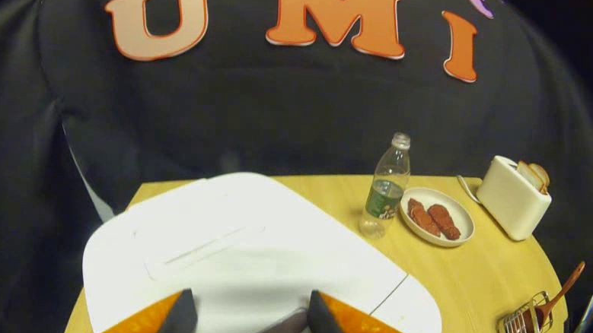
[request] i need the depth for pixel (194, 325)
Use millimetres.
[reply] 114
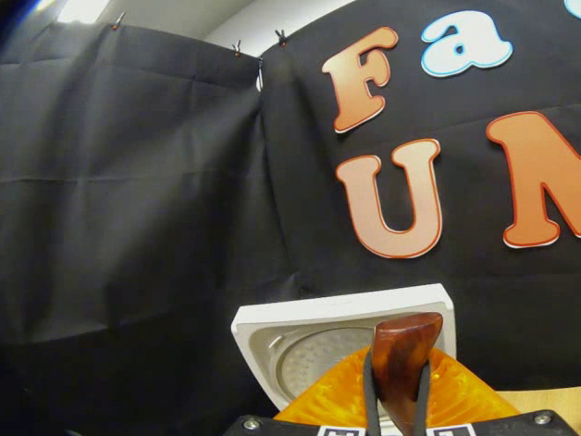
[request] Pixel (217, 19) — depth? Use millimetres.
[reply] 1631
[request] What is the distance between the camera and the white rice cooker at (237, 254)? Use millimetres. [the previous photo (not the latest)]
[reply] 186
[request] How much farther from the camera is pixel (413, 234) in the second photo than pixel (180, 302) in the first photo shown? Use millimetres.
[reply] 551
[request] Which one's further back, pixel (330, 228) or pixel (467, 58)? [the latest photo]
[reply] pixel (330, 228)
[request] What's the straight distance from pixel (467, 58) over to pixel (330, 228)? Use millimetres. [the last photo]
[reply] 661
